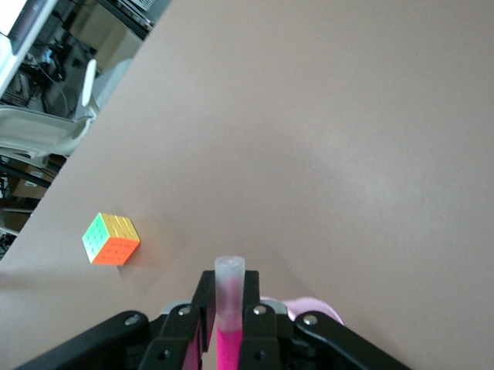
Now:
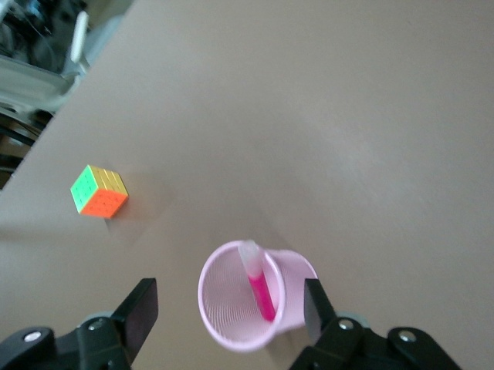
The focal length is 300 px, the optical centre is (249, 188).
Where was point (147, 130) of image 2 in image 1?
[156, 174]
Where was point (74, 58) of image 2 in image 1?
[84, 103]
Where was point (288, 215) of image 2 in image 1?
[307, 259]
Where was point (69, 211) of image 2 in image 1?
[80, 261]
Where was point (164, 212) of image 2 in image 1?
[177, 258]
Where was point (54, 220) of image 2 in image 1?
[67, 267]
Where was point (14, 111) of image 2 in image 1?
[28, 156]
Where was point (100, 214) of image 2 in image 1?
[112, 263]
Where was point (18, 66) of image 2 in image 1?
[30, 115]
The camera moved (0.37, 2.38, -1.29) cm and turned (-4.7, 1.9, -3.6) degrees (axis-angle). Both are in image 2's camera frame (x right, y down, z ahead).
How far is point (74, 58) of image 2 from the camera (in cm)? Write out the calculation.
In image 1: (84, 103)
Lens distortion: small
With the camera's turn undone = (84, 103) rotated by (4.7, -1.9, 3.6) degrees = (73, 63)
Parallax in y = 63 - 58 = 5 px, too small to triangulate
Depth ≈ 113.2 cm
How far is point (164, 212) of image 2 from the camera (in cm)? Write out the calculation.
In image 1: (177, 258)
Lens distortion: small
With the camera's turn undone = (177, 258) rotated by (4.7, -1.9, 3.6) degrees = (164, 228)
Parallax in y = 228 - 212 = 16 px
Pixels from centre = 228 - 188 = 40 px
Depth = (focal length × move down - pixels from centre × move ahead) / parallax = (300 × 2.38 - 40 × (-1.29)) / 16 = (714 - (-51.6)) / 16 = 765.6 / 16 = 47.9 cm
